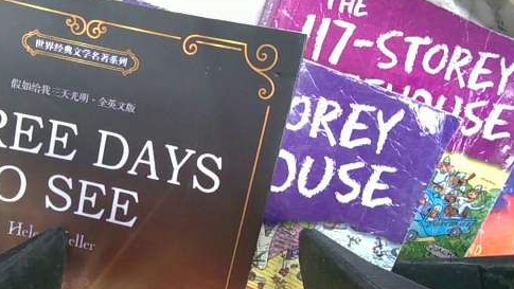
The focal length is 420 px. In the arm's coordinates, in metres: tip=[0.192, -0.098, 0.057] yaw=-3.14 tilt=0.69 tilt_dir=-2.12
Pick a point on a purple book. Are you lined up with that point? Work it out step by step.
Purple book: pixel (372, 31)
Where the gripper would land, going straight down: (181, 237)
Error right in the image ≈ 0.092 m
Error up in the image ≈ 0.073 m
Image right, in the arm's axes = (cos(yaw), sin(yaw)) = (cos(-3.14), sin(-3.14)) = (-1.000, -0.002)
Image up, in the arm's axes = (-sin(yaw), cos(yaw)) = (0.002, -1.000)
Move = error right × image right + error up × image up = 0.092 × (-1.000, -0.002) + 0.073 × (0.002, -1.000) = (-0.092, -0.073) m
Target = tip + move = (0.192, -0.098) + (-0.092, -0.073) = (0.100, -0.171) m
Length of the move = √((-0.092)² + (-0.073)²) = 0.117 m
Lined up (within 0.02 m)? 0.117 ≥ 0.02, so no
